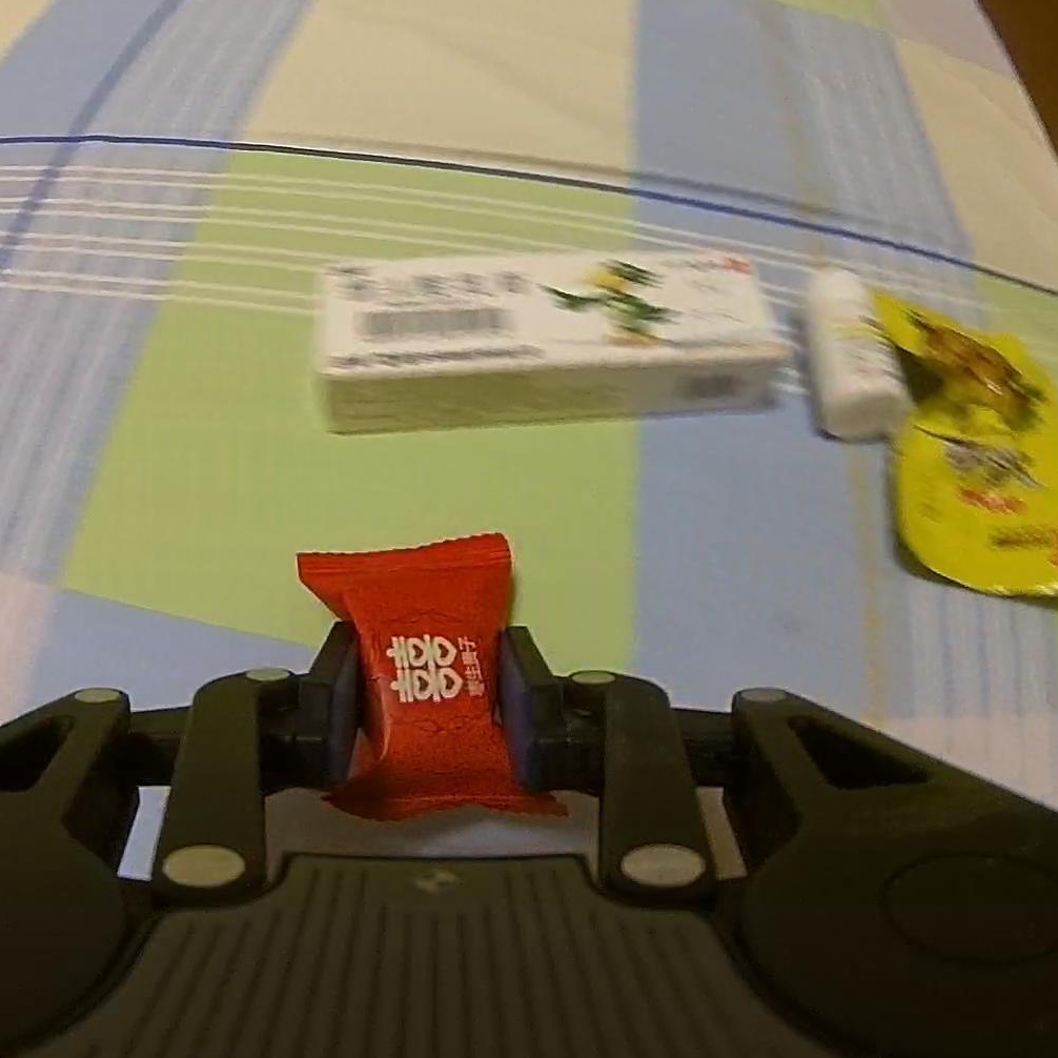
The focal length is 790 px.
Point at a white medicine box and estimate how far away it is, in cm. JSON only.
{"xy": [540, 343], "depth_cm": 19.8}
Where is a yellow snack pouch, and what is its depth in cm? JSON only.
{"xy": [981, 469], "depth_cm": 19.6}
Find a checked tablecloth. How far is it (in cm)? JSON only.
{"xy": [140, 374], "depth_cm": 22.3}
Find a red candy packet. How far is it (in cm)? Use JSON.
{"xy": [423, 627], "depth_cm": 14.3}
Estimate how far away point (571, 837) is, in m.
0.155
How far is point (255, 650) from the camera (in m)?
0.185
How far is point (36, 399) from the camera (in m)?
0.218
